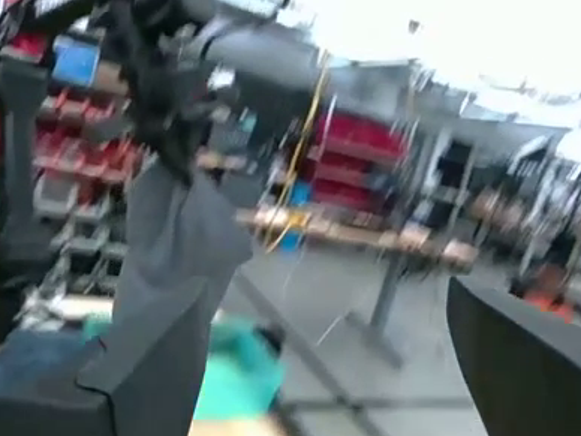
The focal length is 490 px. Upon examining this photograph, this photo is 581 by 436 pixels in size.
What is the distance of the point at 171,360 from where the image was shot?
0.079 m

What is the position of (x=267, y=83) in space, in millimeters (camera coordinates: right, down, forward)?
(-232, -1337, 4765)

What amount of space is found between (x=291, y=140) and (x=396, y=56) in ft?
4.381

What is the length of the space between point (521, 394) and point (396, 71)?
16.824 ft

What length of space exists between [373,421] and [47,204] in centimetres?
187.2

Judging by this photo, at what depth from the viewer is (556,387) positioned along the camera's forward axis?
70 mm

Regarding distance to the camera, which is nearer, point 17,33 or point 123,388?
point 123,388

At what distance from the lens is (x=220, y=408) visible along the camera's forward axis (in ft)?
2.125

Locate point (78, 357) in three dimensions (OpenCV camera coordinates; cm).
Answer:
(-3.0, 2.0, 6.8)

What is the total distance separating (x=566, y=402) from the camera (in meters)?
0.068

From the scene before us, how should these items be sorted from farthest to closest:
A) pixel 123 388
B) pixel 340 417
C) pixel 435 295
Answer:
pixel 435 295, pixel 340 417, pixel 123 388

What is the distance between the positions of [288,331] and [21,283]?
8.388 ft

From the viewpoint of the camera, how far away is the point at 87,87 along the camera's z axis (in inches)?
84.37

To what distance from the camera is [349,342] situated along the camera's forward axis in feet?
10.473

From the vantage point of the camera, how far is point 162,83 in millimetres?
505

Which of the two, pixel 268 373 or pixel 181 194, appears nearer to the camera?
pixel 181 194

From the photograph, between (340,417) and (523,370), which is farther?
(340,417)

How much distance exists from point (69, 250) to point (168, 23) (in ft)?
6.523

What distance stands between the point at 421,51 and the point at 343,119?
1013 mm

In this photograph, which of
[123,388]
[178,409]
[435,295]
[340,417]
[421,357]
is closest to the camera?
[123,388]

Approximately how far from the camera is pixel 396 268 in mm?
3188

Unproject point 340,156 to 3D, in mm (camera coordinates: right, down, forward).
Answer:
(515, -635, 4998)

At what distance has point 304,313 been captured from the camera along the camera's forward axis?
350.4 centimetres
